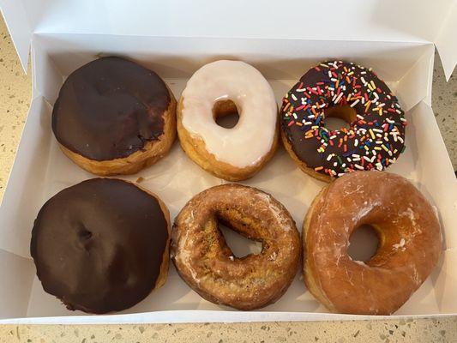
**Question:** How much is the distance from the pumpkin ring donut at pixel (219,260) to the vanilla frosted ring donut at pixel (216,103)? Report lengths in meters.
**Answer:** 0.12 m.

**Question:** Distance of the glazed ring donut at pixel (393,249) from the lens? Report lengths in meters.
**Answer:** 0.47 m.

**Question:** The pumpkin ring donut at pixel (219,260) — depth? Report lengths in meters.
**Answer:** 0.46 m.

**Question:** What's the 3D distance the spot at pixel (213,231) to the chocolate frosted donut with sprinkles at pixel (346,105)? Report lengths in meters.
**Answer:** 0.14 m.

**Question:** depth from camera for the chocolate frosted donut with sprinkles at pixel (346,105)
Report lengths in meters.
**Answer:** 0.51 m.

